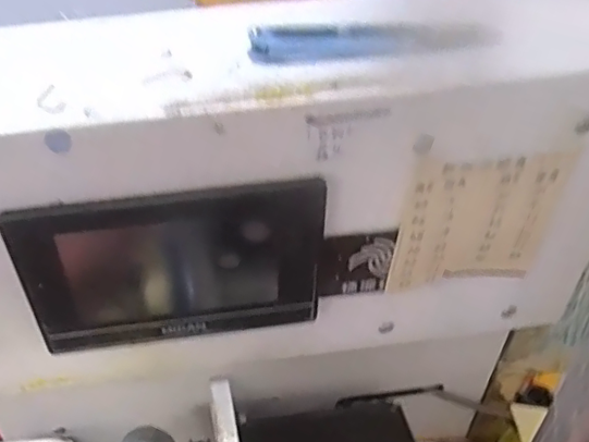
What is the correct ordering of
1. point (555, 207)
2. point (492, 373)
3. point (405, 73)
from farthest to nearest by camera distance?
point (492, 373)
point (555, 207)
point (405, 73)

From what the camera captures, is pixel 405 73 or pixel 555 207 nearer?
pixel 405 73

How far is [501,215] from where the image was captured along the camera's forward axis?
298mm

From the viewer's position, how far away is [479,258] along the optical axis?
0.312 m

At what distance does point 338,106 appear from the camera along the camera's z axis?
0.827ft

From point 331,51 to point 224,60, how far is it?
0.141 ft

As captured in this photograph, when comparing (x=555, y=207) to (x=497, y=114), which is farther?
(x=555, y=207)

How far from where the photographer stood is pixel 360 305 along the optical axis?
1.040ft

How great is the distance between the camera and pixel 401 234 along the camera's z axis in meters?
0.290

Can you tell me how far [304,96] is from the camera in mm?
247

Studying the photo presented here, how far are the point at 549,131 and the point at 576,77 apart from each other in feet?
0.071

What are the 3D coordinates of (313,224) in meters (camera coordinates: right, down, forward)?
(0.007, 0.004, 0.274)

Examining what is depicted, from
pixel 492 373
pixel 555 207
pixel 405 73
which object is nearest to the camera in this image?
pixel 405 73

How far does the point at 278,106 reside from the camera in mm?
244

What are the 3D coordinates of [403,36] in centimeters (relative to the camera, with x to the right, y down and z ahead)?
(4.4, -7.3, 28.5)

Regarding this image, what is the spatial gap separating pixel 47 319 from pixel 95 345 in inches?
1.15

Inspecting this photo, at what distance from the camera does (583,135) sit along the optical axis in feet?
0.927

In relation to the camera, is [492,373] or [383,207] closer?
[383,207]

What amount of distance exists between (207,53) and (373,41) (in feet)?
0.224

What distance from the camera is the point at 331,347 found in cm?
33.4

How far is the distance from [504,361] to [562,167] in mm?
188

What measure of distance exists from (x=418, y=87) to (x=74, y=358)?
0.658ft

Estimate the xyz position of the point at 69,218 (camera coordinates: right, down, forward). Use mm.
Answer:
(-91, 0, 247)
